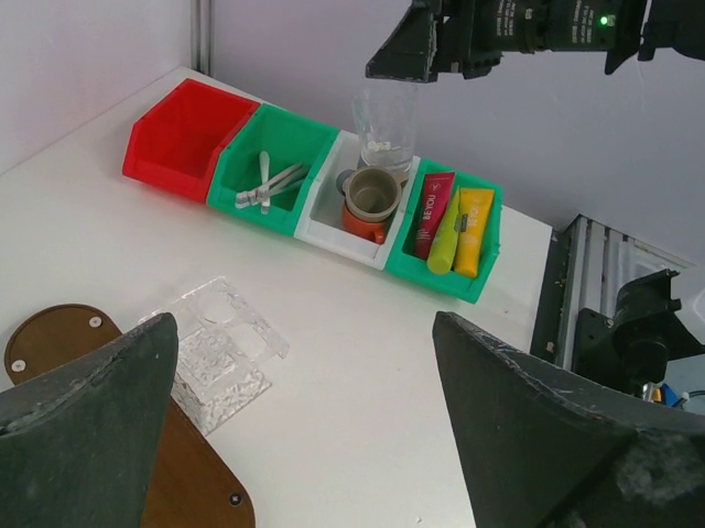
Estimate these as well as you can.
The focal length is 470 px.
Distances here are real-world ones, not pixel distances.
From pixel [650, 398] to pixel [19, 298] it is 28.2 inches.
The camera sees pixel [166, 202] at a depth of 24.3 inches.
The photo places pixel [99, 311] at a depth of 18.2 inches.
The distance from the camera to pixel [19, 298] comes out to 18.8 inches.
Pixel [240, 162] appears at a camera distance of 25.2 inches.
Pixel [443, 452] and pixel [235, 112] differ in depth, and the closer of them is pixel [443, 452].
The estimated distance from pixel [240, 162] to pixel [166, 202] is 4.5 inches.
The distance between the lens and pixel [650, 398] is 22.5 inches.
